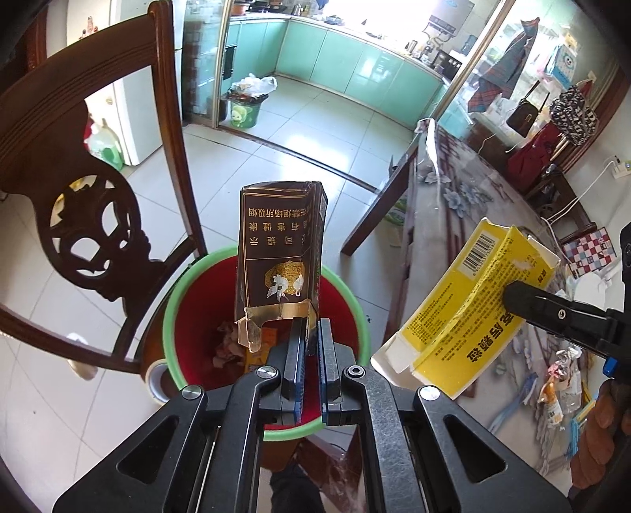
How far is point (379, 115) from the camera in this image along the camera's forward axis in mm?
2239

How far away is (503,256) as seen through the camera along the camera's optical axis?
10.6 centimetres

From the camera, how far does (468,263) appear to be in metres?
0.14

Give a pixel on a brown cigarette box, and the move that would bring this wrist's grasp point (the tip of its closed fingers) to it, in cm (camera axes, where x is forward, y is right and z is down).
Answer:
(279, 252), offset (-1.3, -1.5, -3.8)

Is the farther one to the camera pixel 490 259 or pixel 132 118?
pixel 132 118

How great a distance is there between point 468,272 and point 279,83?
2.72m

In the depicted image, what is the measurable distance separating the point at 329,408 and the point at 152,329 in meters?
0.53

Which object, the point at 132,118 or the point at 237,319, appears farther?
the point at 132,118

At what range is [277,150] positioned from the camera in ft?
4.75

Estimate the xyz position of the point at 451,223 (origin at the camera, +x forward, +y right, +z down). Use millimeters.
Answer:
(337, 224, -57)

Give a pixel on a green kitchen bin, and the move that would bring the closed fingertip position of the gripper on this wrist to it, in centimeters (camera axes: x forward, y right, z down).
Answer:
[245, 107], offset (120.6, -43.8, -104.2)

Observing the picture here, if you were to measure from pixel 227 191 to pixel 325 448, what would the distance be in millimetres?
1199

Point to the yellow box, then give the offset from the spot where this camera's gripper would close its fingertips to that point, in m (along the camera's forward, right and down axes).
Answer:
[464, 316], offset (-0.012, 0.091, -0.001)

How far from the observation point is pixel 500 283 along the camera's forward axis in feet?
0.35

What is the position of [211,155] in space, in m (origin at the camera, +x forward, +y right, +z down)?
(1.293, -0.605, -0.635)

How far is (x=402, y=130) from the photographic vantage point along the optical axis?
221.2 centimetres

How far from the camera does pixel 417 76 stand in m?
1.75

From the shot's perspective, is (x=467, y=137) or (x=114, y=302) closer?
(x=114, y=302)

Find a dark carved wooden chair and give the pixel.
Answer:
(79, 190)

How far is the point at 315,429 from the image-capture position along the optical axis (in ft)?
0.70

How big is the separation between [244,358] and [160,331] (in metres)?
0.21
